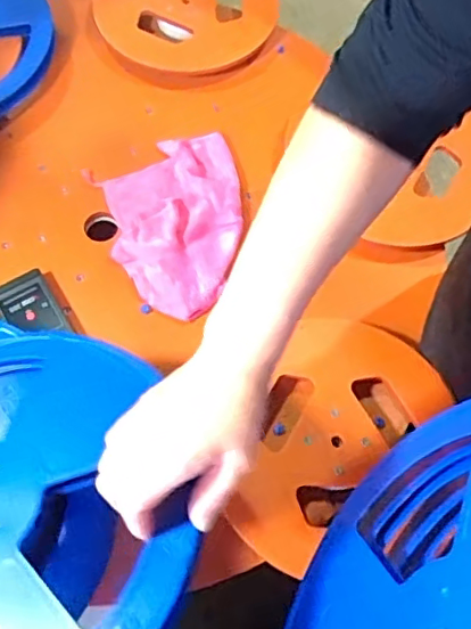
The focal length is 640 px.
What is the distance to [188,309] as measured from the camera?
74.4 centimetres

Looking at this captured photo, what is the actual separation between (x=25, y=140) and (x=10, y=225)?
0.131 meters

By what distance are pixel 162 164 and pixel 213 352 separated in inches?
18.34

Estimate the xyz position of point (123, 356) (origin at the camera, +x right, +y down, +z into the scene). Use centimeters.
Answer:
(-9.5, 3.5, 53.6)

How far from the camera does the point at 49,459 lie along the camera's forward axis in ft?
1.551

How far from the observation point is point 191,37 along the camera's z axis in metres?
0.888

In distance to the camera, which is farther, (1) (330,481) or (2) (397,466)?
(1) (330,481)

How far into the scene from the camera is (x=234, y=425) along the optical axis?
412 mm

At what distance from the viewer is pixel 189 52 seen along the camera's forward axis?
87.7 cm

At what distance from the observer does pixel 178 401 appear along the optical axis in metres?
0.437

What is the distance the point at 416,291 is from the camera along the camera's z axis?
31.27 inches

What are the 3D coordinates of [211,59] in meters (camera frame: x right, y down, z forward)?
(-0.034, -0.357, 0.883)

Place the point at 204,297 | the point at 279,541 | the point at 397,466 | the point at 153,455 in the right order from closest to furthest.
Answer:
1. the point at 153,455
2. the point at 397,466
3. the point at 279,541
4. the point at 204,297

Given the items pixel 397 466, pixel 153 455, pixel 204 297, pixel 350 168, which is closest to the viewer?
pixel 350 168

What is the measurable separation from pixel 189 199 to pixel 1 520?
0.472 meters

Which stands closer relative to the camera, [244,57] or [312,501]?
[312,501]

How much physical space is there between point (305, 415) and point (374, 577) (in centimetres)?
25.8

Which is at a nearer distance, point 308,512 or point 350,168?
point 350,168

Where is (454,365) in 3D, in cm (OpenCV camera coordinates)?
(20.3, 4.6, 62.0)

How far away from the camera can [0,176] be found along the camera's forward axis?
824mm

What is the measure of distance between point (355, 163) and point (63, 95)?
24.50 inches

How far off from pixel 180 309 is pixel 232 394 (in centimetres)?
34.2

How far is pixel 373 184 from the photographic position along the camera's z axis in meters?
0.396
